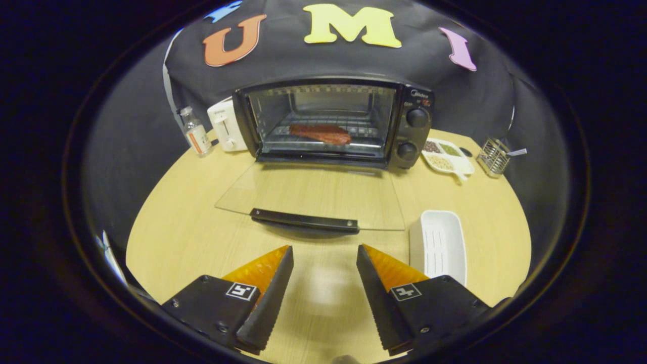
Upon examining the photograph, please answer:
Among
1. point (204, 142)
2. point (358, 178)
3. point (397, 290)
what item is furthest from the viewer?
point (204, 142)

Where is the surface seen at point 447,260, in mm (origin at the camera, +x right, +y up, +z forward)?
(168, -123, 156)

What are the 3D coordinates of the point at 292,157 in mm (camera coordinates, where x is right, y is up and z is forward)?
(-71, 61, 314)

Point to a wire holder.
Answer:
(494, 156)

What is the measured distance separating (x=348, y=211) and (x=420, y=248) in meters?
0.129

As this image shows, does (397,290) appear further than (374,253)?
No

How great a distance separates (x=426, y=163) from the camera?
0.340 meters

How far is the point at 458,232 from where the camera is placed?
0.158 meters

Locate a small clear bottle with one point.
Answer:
(196, 132)

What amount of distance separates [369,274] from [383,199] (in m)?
0.184

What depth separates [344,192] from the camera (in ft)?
0.918

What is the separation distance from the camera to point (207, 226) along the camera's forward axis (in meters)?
0.222

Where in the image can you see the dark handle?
(305,220)

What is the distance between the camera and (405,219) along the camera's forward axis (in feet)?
0.764

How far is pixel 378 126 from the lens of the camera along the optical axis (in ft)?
1.069

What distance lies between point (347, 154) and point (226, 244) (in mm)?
281

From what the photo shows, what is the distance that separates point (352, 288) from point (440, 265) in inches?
4.88

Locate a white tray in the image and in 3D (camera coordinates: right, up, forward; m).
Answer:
[437, 244], at (0.159, -0.100, 0.180)

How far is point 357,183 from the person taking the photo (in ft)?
0.971

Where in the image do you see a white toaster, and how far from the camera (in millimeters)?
(226, 126), 319 millimeters

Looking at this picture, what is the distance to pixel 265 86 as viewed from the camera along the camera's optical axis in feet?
0.672

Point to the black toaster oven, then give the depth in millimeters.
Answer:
(410, 129), 231 millimeters

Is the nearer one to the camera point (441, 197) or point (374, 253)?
point (374, 253)
